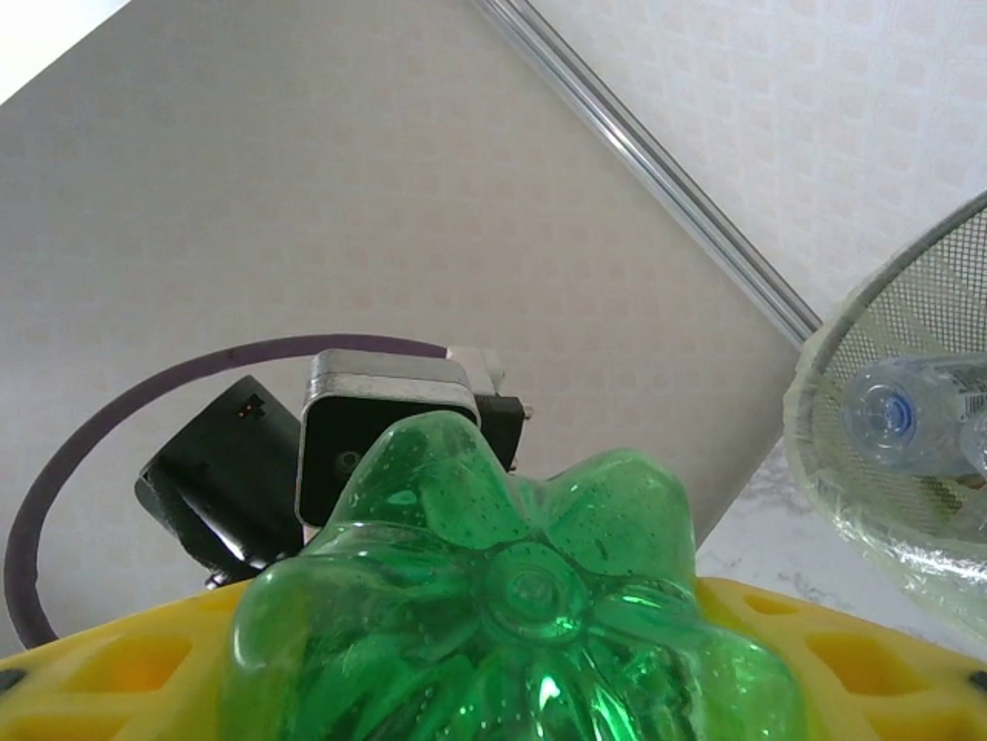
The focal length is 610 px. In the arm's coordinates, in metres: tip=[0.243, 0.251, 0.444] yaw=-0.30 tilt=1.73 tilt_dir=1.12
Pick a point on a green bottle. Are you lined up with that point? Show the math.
Green bottle: at (468, 601)
Going straight down, the gripper lands at: (496, 610)
Gap right in the picture ≈ 0.006 m (as if seen from straight overhead; perspective puts the point's pixel left of the landing spot)
Gap up in the picture ≈ -0.017 m
Picture right, in the arm's axes = (cos(yaw), sin(yaw)) = (cos(-0.30), sin(-0.30)) = (0.955, -0.296)
Picture up, in the arm's axes = (-sin(yaw), cos(yaw)) = (0.296, 0.955)
Move = gap right * picture right + gap up * picture up = 0.006 * (0.955, -0.296) + (-0.017) * (0.296, 0.955) = (0.001, -0.018) m
New position = tip + move = (0.243, 0.251) + (0.001, -0.018) = (0.244, 0.233) m
Length of the move = sqrt(0.001^2 + (-0.018)^2) = 0.018 m
Lined up (within 0.02 m)? 0.018 < 0.02, so yes
